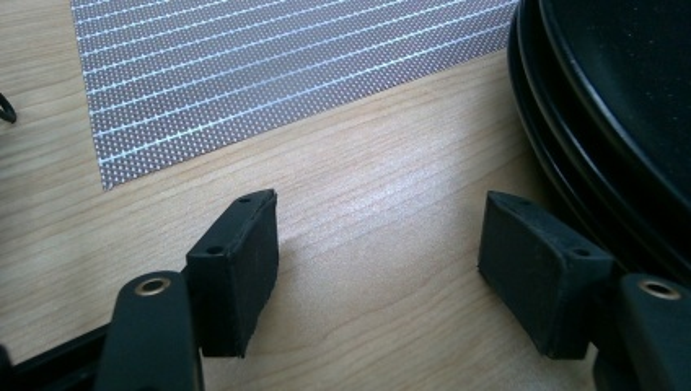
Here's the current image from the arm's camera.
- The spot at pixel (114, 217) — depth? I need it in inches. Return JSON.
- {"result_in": 4.4}
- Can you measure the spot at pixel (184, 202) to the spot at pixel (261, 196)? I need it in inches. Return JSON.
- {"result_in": 1.6}
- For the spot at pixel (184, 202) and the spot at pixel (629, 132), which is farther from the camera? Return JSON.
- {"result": "spot at pixel (184, 202)"}
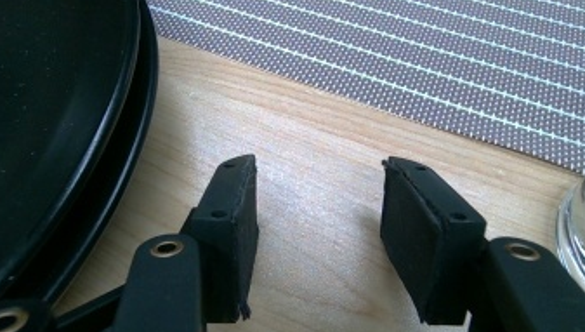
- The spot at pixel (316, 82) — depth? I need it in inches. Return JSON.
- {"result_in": 5.6}
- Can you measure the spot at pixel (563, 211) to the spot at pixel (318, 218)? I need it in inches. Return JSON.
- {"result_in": 2.9}
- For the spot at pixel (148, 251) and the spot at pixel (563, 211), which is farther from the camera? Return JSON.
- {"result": "spot at pixel (563, 211)"}
